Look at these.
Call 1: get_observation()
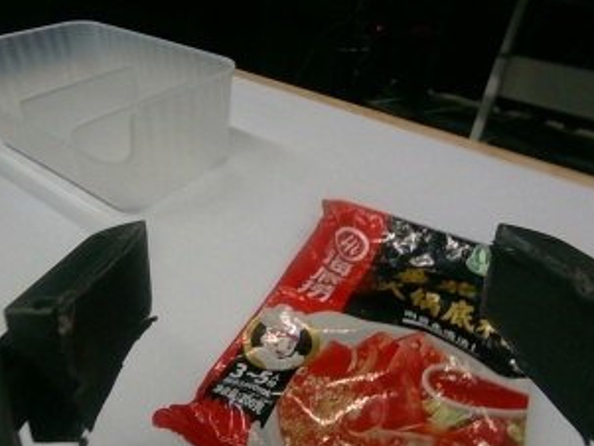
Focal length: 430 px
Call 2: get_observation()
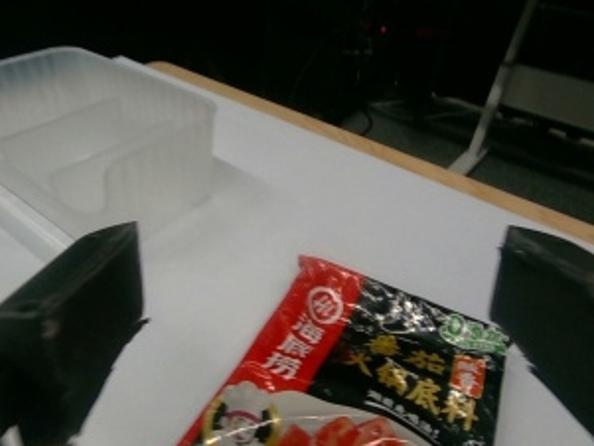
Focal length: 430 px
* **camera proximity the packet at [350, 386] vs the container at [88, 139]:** The packet
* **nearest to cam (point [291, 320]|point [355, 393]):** Point [355, 393]
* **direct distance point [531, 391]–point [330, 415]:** 14.3 centimeters
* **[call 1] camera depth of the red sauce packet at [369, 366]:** 21.1 centimeters
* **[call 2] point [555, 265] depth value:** 7.7 centimeters
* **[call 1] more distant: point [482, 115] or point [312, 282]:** Point [482, 115]
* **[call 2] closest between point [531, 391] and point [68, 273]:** Point [68, 273]
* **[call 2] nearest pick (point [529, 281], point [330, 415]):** Point [529, 281]
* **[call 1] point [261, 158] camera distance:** 42.3 centimeters
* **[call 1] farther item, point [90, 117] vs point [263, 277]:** Point [90, 117]
